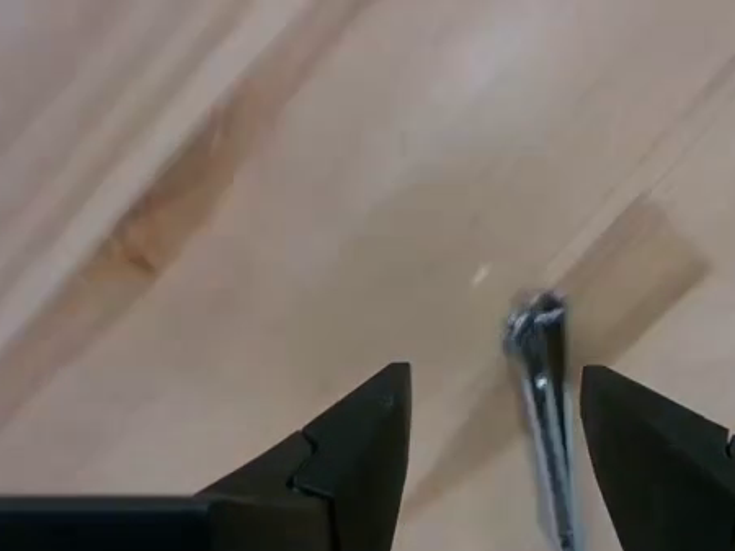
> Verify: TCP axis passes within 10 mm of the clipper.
no
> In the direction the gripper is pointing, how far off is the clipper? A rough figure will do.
35 mm
